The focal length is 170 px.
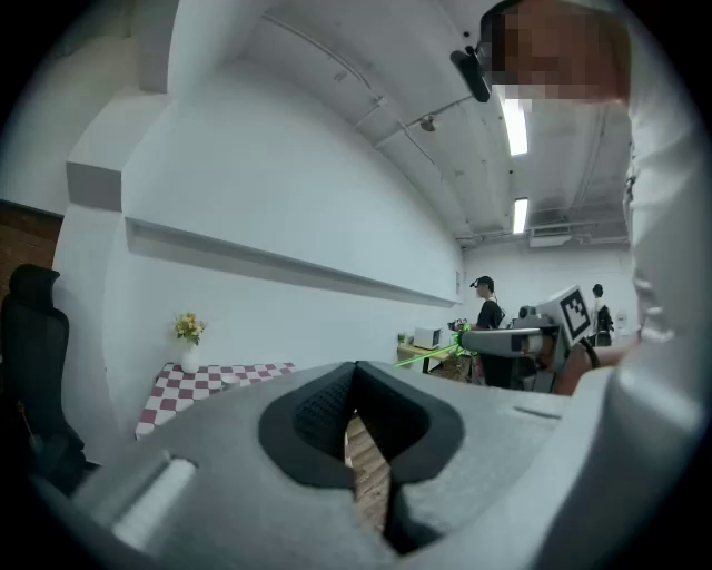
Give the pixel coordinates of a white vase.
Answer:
[188, 356]

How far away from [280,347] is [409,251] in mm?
1805

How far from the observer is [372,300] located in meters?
1.76

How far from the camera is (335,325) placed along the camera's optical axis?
142.2 cm

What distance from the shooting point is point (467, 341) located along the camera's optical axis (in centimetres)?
18.5

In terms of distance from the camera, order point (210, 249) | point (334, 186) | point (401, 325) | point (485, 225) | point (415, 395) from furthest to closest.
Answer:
point (485, 225) → point (401, 325) → point (334, 186) → point (210, 249) → point (415, 395)

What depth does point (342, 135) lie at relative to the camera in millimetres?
1359

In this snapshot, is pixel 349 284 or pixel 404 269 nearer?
pixel 349 284

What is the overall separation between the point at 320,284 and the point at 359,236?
543 millimetres

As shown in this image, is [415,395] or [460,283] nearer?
[415,395]

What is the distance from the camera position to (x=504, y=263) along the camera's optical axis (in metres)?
3.69

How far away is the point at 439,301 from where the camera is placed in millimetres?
3174

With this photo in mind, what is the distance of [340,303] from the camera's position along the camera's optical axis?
1474 millimetres

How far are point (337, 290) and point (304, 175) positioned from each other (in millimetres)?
955

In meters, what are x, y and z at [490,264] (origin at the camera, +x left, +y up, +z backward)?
(-3.699, 0.538, -3.947)

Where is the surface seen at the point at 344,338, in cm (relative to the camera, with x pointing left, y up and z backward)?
(11.4, -50.3, -148.1)

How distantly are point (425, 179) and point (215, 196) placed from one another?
8.723ft

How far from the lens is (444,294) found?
3.02m
